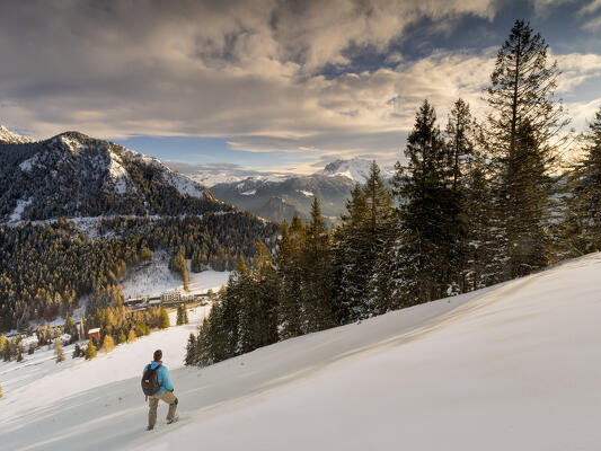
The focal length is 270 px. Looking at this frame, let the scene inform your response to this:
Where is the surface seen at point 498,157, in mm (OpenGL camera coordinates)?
(11329, 3879, -15475)

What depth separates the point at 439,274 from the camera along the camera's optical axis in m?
17.3

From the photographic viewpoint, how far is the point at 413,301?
18.7m

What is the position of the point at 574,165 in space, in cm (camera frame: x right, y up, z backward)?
(1597, 350, -1579)

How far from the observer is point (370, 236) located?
22.2 metres

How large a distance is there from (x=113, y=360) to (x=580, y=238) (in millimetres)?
88838

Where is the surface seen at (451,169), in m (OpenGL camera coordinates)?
(9.53, 3.50, -17.09)

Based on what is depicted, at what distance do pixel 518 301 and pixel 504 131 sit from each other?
1354cm

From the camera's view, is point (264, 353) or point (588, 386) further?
point (264, 353)

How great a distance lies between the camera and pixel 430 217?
57.1 feet

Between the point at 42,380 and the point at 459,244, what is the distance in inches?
3320

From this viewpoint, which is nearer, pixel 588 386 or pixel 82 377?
pixel 588 386

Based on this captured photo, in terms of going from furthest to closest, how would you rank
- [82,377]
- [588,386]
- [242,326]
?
[82,377], [242,326], [588,386]

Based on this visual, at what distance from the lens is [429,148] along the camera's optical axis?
1721cm

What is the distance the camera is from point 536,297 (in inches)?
226

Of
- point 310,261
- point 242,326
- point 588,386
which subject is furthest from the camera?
point 242,326

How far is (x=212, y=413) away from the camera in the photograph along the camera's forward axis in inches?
213

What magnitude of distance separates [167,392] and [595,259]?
13078mm

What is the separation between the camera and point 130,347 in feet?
260

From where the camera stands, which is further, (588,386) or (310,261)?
(310,261)

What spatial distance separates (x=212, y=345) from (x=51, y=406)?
18.6m

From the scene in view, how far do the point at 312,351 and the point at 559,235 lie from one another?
1525 cm

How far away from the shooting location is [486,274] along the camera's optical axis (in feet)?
53.5
